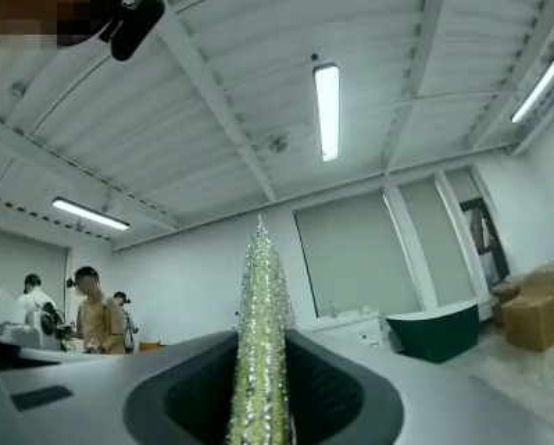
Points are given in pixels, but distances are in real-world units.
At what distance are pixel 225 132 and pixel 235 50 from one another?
865 mm

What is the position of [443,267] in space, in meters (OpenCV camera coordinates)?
(2.605, 0.687, 2.733)

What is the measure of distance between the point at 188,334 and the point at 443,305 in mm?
4094

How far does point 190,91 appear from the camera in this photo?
1509 mm

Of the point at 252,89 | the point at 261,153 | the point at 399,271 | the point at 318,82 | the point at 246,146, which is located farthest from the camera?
the point at 399,271

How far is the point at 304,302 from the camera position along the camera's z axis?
3015mm

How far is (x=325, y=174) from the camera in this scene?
3.33 metres

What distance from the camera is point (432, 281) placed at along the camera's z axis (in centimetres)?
270.6

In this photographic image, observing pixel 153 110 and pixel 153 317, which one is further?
pixel 153 317

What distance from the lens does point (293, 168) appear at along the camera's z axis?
3.01 metres

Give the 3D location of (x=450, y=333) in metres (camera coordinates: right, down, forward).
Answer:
(2.033, 1.263, 1.852)

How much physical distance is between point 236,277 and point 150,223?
1.96 metres

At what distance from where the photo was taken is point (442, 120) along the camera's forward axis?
2390 mm

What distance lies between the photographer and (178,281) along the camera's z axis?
11.250 ft

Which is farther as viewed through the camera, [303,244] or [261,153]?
[303,244]

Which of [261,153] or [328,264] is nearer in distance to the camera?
[261,153]

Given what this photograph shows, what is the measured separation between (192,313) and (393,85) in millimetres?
4239

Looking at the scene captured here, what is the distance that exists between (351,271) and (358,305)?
1.691 feet

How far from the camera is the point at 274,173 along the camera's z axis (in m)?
3.02

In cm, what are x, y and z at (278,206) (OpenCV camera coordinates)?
(2.5, -28.0, 361.4)

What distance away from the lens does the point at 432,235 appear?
2943 mm

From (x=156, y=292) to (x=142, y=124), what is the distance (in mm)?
3037

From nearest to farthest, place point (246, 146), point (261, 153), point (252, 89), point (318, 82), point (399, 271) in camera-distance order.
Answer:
point (318, 82) < point (252, 89) < point (246, 146) < point (261, 153) < point (399, 271)
